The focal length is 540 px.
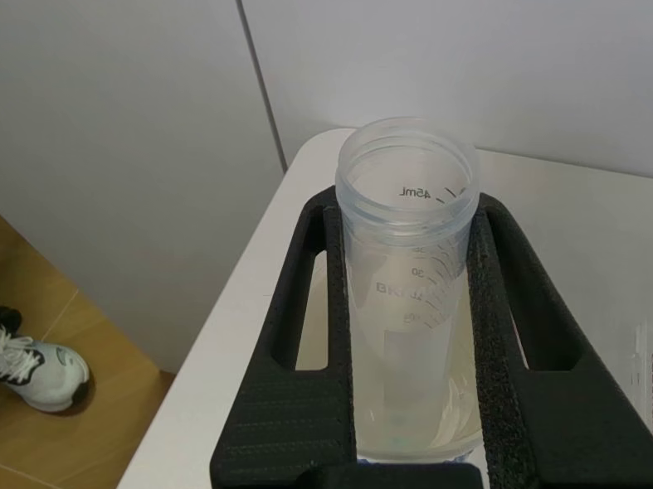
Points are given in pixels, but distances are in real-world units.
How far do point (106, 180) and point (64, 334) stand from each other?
83.7cm

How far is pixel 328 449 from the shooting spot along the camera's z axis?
7.0 cm

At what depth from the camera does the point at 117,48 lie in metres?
0.360

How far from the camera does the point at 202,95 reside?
14.56 inches

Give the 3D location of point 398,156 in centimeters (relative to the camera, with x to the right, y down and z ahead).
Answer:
(1.7, -2.1, 12.7)

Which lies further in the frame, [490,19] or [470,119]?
[470,119]

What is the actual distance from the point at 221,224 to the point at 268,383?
0.448 meters

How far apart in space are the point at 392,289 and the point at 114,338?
1.200 metres

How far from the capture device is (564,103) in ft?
0.899

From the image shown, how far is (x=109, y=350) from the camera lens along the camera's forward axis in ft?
3.916

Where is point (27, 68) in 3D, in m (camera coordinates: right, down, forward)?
(-0.228, -0.135, 0.415)

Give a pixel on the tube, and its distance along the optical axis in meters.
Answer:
(406, 260), 0.117 meters

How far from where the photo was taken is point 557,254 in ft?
0.910

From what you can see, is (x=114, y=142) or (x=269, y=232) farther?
(x=114, y=142)

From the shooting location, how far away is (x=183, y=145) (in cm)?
42.9

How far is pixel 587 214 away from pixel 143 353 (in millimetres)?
968

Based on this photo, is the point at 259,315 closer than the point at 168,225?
Yes

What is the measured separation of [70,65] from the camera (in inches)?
15.53
